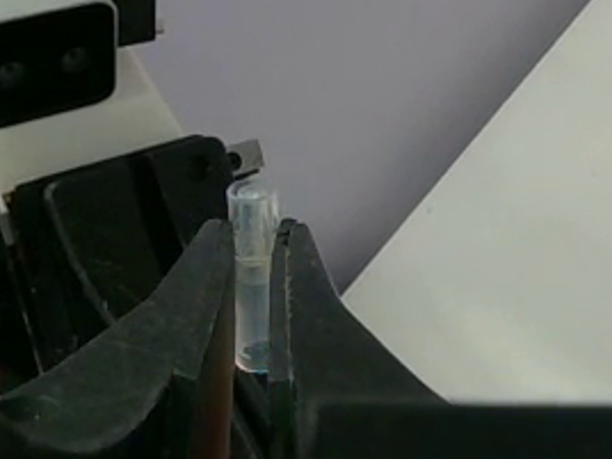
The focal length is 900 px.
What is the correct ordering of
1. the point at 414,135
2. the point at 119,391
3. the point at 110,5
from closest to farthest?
1. the point at 119,391
2. the point at 110,5
3. the point at 414,135

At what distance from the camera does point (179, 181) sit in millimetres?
249

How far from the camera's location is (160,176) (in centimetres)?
24.7

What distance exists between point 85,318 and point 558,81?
1.959ft

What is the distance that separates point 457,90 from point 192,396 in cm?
78.1

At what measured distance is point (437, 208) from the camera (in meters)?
0.780

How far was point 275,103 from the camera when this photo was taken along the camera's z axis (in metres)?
0.792

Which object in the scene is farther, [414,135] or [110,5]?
[414,135]

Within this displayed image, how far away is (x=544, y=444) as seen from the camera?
35 mm

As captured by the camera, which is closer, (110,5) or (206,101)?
(110,5)

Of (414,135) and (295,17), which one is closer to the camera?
(295,17)

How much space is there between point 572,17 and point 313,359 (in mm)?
823

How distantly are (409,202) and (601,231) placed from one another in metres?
0.278

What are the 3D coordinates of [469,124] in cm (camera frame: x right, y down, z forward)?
(15.4, -10.0, 84.6)

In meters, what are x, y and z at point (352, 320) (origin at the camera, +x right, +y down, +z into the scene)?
(0.005, 0.010, 0.102)

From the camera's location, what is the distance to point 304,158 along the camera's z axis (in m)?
0.814

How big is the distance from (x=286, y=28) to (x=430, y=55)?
0.139m

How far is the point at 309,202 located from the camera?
0.827 metres

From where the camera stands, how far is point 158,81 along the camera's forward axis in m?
0.758

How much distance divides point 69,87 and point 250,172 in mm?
61

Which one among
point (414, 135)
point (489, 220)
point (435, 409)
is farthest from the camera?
point (414, 135)

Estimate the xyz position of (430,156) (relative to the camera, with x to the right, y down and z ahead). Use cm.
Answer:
(11.7, -7.0, 84.5)

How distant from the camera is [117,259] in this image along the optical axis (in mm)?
236
